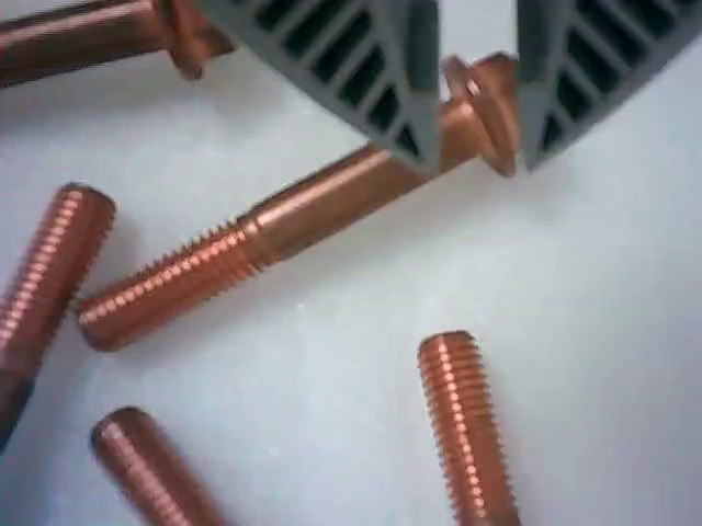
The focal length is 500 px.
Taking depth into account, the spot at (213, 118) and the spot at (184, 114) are 0.8 cm apart.
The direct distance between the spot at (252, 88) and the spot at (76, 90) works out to 4.9 cm.
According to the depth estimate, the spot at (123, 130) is 14.2 cm from the camera.
